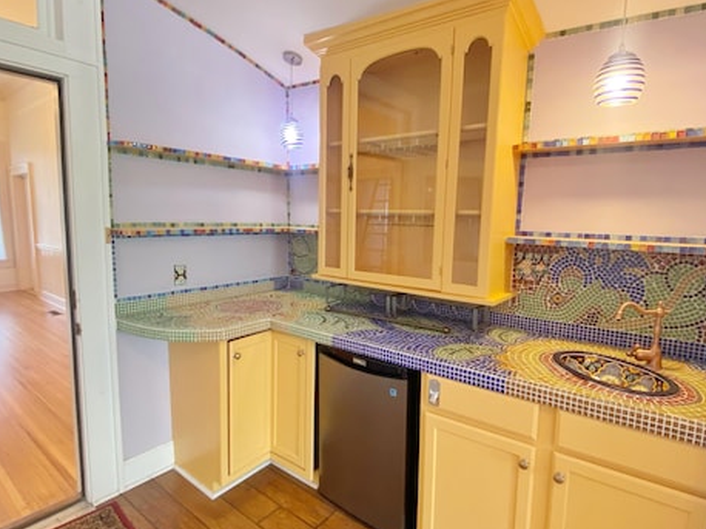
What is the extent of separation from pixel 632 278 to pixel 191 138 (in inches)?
93.5

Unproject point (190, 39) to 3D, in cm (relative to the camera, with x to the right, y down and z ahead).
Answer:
(-92, -128, 225)

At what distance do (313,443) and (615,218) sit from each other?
1.80 m

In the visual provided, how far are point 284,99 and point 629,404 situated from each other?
8.71 feet

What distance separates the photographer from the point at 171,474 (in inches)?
87.9

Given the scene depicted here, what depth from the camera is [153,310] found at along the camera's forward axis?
2167 millimetres

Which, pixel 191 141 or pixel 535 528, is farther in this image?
pixel 191 141

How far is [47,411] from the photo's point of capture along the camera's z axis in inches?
111

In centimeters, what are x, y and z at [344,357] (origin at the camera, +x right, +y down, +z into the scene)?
(-4, 43, 183)

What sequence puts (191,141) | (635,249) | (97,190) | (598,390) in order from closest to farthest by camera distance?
(598,390) < (635,249) < (97,190) < (191,141)

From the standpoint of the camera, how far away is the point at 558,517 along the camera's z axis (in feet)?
4.33

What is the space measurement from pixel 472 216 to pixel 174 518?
201 centimetres

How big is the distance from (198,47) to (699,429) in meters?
2.80

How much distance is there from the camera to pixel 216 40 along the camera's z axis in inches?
93.2

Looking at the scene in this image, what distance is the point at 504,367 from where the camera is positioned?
1474mm

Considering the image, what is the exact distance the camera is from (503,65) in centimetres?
159

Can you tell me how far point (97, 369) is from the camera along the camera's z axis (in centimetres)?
194

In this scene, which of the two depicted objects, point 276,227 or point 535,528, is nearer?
point 535,528

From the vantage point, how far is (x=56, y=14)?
173 cm

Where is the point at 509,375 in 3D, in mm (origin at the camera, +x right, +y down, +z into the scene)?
(564, 400, 1406)

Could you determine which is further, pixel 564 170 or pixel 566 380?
pixel 564 170

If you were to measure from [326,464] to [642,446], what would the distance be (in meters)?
1.37

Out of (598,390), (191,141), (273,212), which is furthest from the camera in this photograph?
(273,212)
